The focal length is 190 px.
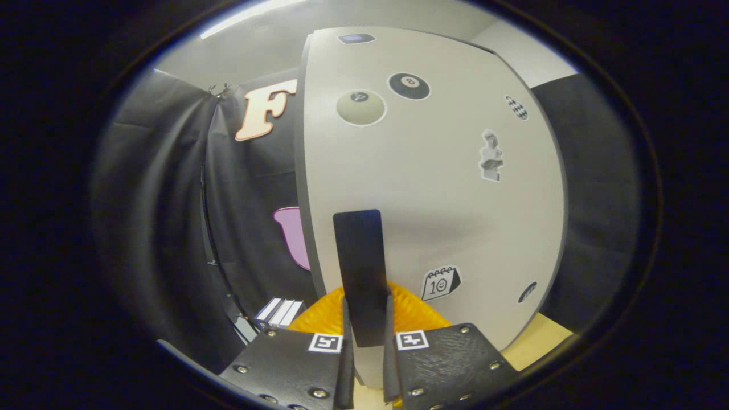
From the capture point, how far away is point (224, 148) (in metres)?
0.64

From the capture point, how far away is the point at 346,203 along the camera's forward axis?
136 millimetres

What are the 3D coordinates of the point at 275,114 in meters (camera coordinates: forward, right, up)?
(0.636, -0.406, 0.494)

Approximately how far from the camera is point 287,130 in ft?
2.15

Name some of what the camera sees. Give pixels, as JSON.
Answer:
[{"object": "table", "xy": [541, 336]}]

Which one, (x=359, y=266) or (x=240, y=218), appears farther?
(x=240, y=218)

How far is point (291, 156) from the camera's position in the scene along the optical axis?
2.203ft

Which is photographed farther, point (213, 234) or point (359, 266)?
point (213, 234)

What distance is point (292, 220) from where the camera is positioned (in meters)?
0.68

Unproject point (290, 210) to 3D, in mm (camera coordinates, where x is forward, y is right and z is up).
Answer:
(677, -300, 9)

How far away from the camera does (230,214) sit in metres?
0.69

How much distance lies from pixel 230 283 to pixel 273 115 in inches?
37.46

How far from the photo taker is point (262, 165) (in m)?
0.67

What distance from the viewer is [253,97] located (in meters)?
0.61

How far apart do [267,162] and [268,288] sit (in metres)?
0.65

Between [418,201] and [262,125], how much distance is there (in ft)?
2.71

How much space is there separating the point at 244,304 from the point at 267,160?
0.83m

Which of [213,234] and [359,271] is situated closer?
[359,271]
